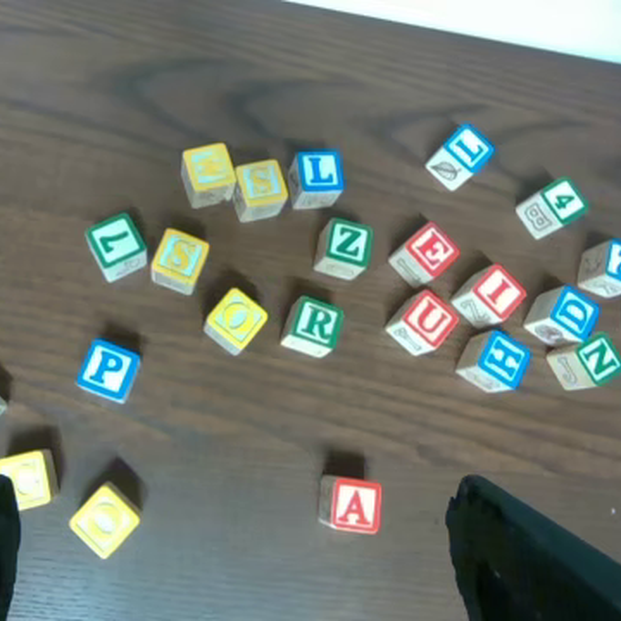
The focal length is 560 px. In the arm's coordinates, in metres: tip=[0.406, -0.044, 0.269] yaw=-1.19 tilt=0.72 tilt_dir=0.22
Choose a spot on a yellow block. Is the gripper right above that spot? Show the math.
Yellow block: pixel (106, 520)
Going straight down, the gripper lands at: (164, 470)
Gap right in the image ≈ -0.035 m
Gap up in the image ≈ -0.027 m
Image right, in the arm's axes = (cos(yaw), sin(yaw)) = (cos(-1.19), sin(-1.19)) = (0.372, -0.928)
Image up, in the arm's axes = (-sin(yaw), cos(yaw)) = (0.928, 0.372)
Move = gap right * image right + gap up * image up = -0.035 * (0.372, -0.928) + (-0.027) * (0.928, 0.372) = (-0.038, 0.022) m
Goal = tip + move = (0.406, -0.044) + (-0.038, 0.022) = (0.368, -0.022) m
Distance to move = sqrt((-0.038)^2 + 0.022^2) = 0.044 m
Lined up (within 0.02 m)? 0.044 >= 0.02, so no
